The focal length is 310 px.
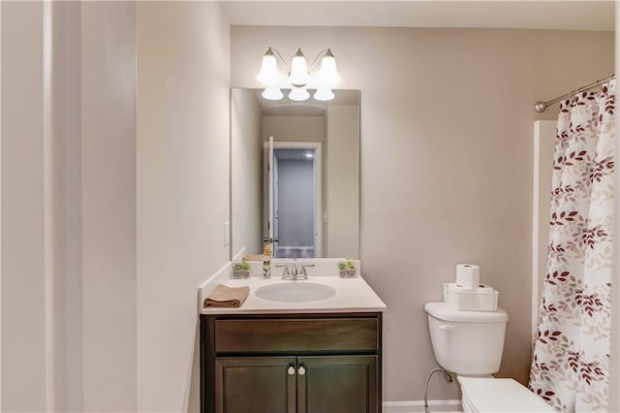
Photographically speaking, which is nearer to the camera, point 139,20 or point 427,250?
point 139,20

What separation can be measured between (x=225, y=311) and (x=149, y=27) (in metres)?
1.12

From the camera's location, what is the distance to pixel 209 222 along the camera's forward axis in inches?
59.1

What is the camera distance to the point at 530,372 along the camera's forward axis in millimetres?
1957

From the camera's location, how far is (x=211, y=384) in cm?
141

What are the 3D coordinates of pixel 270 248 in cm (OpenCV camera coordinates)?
(-25, 27, 199)

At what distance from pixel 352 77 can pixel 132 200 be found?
1.82 metres

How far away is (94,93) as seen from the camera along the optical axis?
35 centimetres

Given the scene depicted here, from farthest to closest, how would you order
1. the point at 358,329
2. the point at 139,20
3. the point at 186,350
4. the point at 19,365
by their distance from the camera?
the point at 358,329 → the point at 186,350 → the point at 139,20 → the point at 19,365

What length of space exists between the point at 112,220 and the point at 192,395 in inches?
47.8

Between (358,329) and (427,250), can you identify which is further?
(427,250)

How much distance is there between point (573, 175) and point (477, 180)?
0.47 metres

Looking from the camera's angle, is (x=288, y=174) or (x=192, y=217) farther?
(x=288, y=174)

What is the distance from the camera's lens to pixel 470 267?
6.16 ft

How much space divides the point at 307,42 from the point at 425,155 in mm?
1046

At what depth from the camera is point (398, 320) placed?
6.51ft

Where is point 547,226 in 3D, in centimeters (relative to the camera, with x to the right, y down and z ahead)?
(151, 13, 197)

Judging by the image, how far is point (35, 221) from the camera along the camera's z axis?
0.98 ft

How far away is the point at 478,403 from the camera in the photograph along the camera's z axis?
1503mm

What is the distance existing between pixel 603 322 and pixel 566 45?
1.71 metres

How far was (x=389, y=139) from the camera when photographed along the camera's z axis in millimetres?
1984

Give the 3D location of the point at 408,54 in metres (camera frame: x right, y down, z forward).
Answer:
(0.63, -0.97, 1.98)

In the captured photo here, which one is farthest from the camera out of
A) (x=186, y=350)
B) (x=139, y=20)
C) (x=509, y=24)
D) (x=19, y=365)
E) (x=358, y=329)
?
(x=509, y=24)
